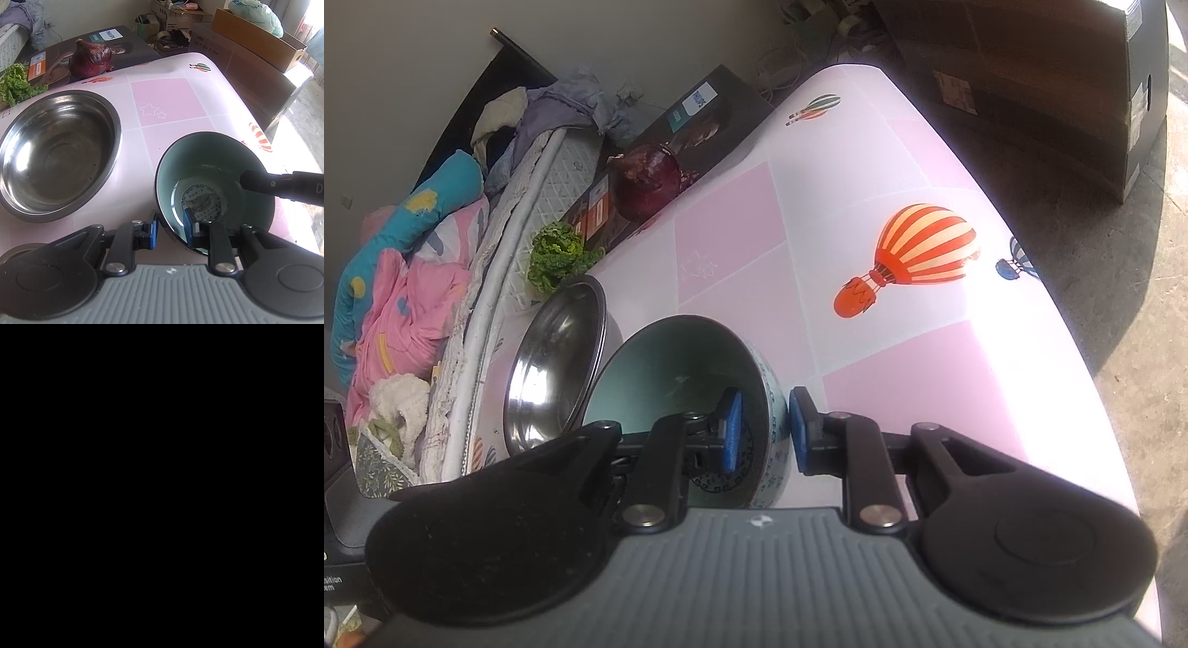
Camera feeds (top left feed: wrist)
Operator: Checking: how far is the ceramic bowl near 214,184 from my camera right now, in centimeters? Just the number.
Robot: 18
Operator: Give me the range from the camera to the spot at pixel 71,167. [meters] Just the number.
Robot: 0.21
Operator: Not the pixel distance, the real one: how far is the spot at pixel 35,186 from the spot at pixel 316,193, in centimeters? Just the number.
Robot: 28
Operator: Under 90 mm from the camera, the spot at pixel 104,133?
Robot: Nope.
